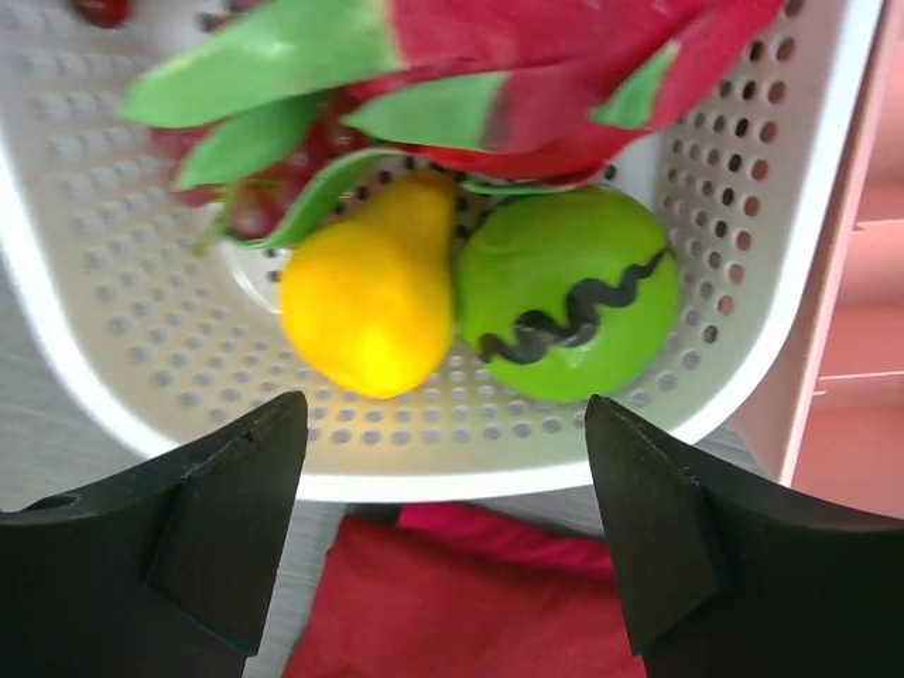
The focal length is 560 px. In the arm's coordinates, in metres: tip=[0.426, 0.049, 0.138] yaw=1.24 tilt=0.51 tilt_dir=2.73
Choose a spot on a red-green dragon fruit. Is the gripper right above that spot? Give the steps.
Red-green dragon fruit: at (466, 64)
Spot straight below the gripper: (440, 341)
Offset right in the image ≈ 0.006 m
Offset up in the image ≈ 0.086 m
Image right, in the arm's axes = (cos(yaw), sin(yaw)) = (cos(1.24), sin(1.24)) = (0.325, 0.946)
Image up, in the arm's axes = (-sin(yaw), cos(yaw)) = (-0.946, 0.325)
Move = offset right × image right + offset up × image up = 0.006 × (0.325, 0.946) + 0.086 × (-0.946, 0.325) = (-0.079, 0.034) m
Goal = tip + move = (0.426, 0.049) + (-0.079, 0.034) = (0.347, 0.083) m
Length of the move = √((-0.079)² + 0.034²) = 0.086 m
Lined up (within 0.02 m)? 0.086 ≥ 0.02, so no
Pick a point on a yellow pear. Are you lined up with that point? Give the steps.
Yellow pear: at (370, 290)
Spot straight below the gripper: (440, 341)
Offset right in the image ≈ -0.023 m
Offset up in the image ≈ 0.021 m
Image right, in the arm's axes = (cos(yaw), sin(yaw)) = (cos(1.24), sin(1.24)) = (0.325, 0.946)
Image up, in the arm's axes = (-sin(yaw), cos(yaw)) = (-0.946, 0.325)
Move = offset right × image right + offset up × image up = -0.023 × (0.325, 0.946) + 0.021 × (-0.946, 0.325) = (-0.027, -0.015) m
Goal = tip + move = (0.426, 0.049) + (-0.027, -0.015) = (0.399, 0.034) m
Length of the move = √((-0.027)² + (-0.015)²) = 0.031 m
Lined up (within 0.02 m)? 0.031 ≥ 0.02, so no
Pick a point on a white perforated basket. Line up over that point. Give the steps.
White perforated basket: at (127, 383)
Spot straight below the gripper: (440, 341)
Offset right in the image ≈ -0.105 m
Offset up in the image ≈ -0.011 m
Image right, in the arm's axes = (cos(yaw), sin(yaw)) = (cos(1.24), sin(1.24)) = (0.325, 0.946)
Image up, in the arm's axes = (-sin(yaw), cos(yaw)) = (-0.946, 0.325)
Move = offset right × image right + offset up × image up = -0.105 × (0.325, 0.946) + (-0.011) × (-0.946, 0.325) = (-0.024, -0.103) m
Goal = tip + move = (0.426, 0.049) + (-0.024, -0.103) = (0.402, -0.054) m
Length of the move = √((-0.024)² + (-0.103)²) = 0.106 m
Lined up already (within 0.02 m)? 0.106 ≥ 0.02, so no
